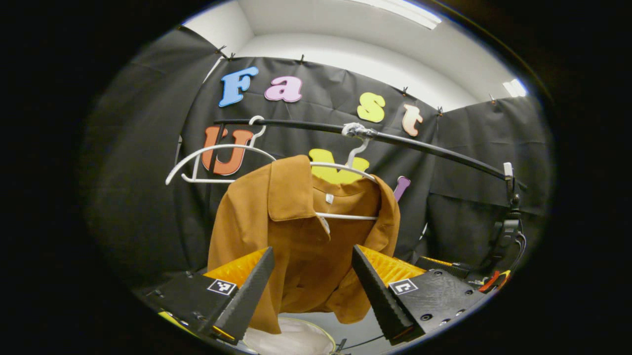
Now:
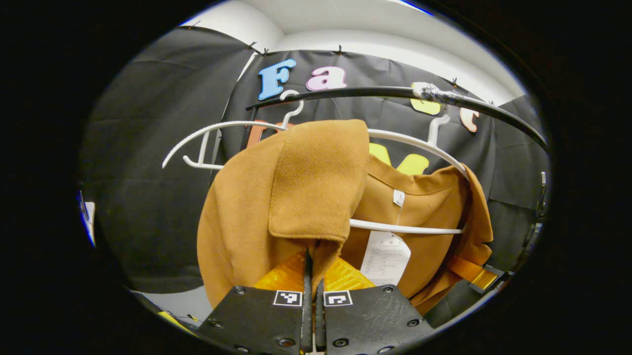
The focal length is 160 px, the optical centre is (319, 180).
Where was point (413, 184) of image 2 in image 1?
[340, 189]
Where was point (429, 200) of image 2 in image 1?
[350, 199]
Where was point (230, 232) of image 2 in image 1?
[242, 222]
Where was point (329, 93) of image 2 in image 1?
[286, 123]
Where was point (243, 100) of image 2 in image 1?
[204, 106]
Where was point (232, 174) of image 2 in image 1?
[239, 192]
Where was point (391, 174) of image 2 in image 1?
[324, 184]
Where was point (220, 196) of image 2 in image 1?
[235, 204]
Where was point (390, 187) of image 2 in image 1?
[323, 192]
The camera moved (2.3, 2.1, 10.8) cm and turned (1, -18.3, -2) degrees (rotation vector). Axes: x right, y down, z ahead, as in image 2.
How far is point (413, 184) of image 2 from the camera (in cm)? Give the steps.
In image 1: (340, 189)
Lens distortion: too large to triangulate
Estimated depth ≈ 14.7 cm
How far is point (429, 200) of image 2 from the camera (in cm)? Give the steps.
In image 1: (350, 199)
Lens distortion: too large to triangulate
Estimated depth ≈ 13.8 cm
